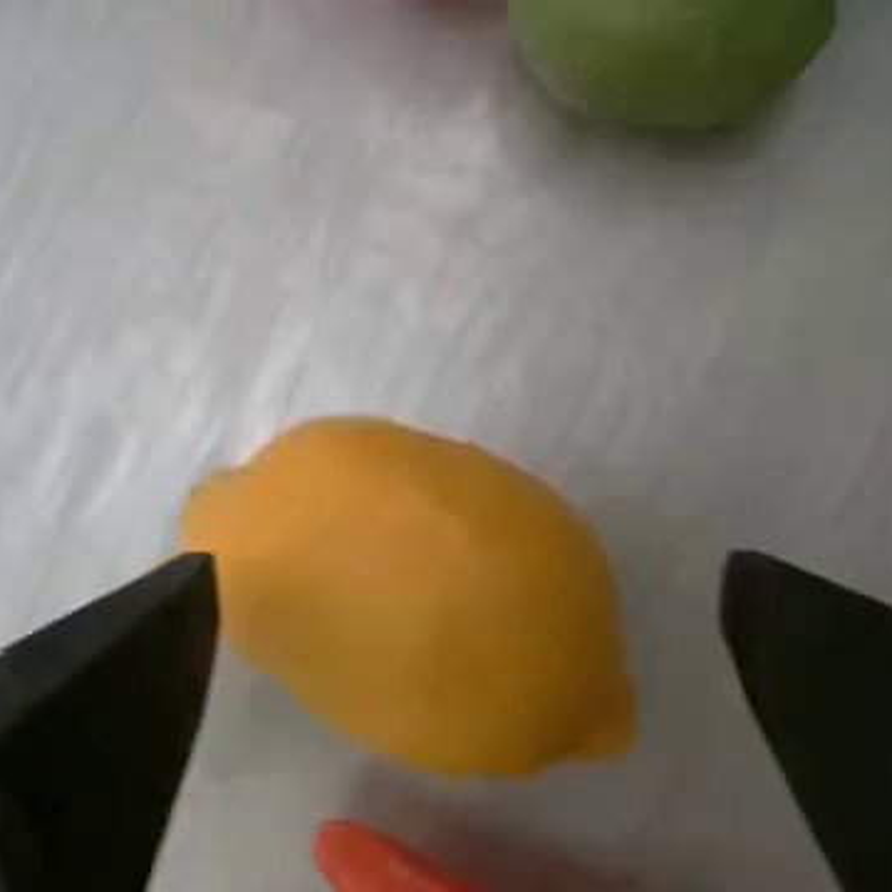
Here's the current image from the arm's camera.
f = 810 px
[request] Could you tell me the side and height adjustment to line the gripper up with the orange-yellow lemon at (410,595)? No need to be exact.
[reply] 8 mm to the left, then 1 mm down
